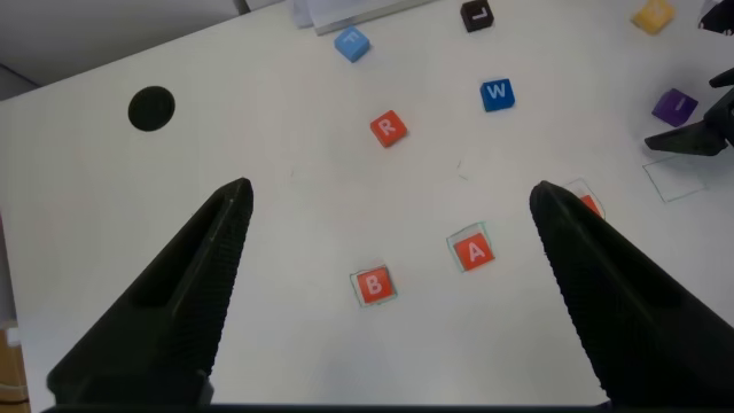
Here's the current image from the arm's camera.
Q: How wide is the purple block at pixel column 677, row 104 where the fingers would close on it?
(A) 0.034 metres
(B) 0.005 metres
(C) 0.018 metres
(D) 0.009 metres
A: (A)
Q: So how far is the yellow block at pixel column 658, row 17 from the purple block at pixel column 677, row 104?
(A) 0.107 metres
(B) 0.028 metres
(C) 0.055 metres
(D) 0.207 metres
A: (A)
